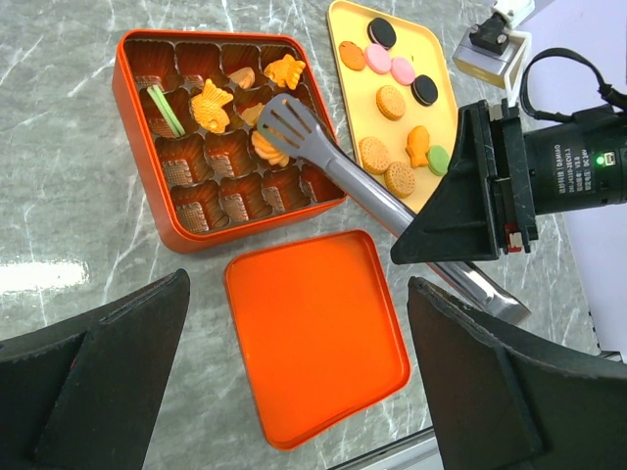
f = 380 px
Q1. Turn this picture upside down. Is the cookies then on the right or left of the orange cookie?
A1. Left.

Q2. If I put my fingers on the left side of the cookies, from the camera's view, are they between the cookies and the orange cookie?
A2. Yes.

